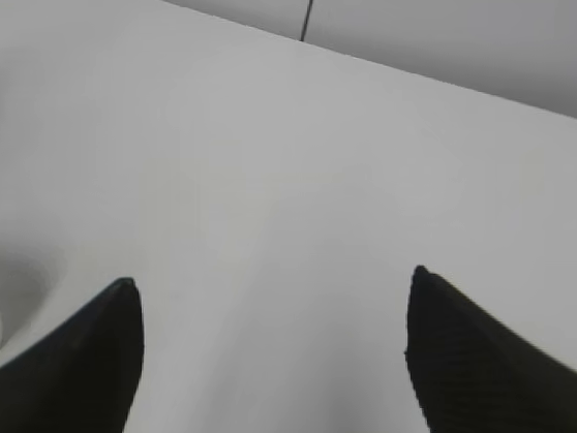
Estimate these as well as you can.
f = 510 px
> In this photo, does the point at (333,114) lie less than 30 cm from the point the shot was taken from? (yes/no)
no
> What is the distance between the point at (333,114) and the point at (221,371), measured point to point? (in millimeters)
291 mm
